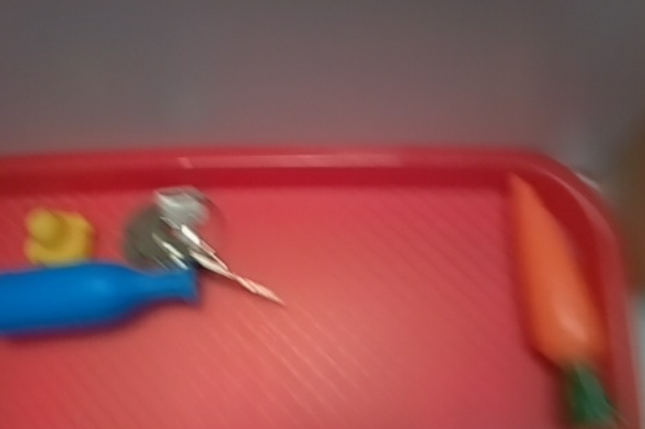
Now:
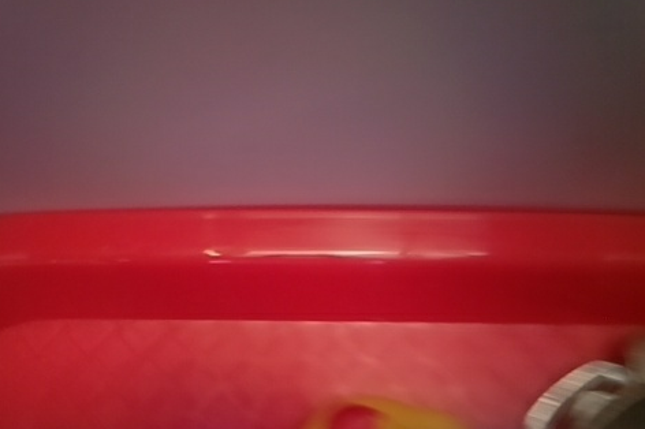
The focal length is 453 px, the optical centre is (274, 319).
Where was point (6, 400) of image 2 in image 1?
out of view
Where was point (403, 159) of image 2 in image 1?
[72, 135]
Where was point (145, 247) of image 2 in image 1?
out of view
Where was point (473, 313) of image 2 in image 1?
[109, 190]
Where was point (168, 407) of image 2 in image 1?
[4, 229]
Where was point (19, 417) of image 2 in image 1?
out of view
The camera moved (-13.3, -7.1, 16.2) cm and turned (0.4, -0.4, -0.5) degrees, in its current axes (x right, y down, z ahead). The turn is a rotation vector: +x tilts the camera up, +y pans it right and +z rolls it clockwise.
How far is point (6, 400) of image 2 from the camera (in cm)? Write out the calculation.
In image 1: out of view, so can't triangulate
Depth ≈ 9.9 cm
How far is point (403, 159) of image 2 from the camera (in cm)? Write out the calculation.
In image 1: (72, 135)
Lens distortion: too large to triangulate
Depth ≈ 8.2 cm
